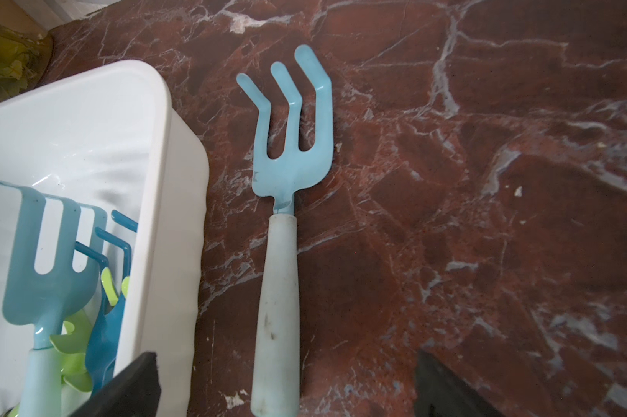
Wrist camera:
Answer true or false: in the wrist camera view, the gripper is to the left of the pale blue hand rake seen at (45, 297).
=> False
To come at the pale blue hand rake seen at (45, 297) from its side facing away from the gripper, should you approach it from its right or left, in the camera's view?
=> Left
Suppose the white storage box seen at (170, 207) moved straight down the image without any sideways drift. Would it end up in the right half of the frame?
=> No
